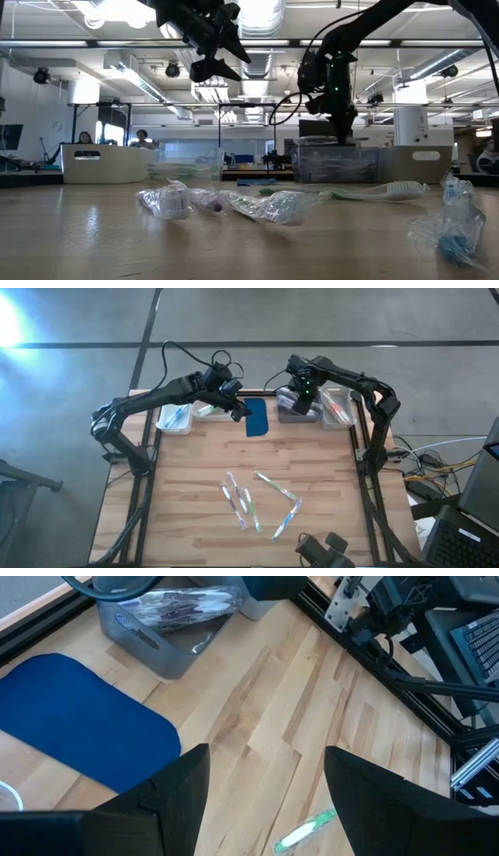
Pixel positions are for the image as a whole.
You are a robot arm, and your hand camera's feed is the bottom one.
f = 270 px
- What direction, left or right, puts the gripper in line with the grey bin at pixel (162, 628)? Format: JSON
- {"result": "left"}
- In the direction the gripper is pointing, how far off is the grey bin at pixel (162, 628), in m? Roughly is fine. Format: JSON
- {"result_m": 0.28}
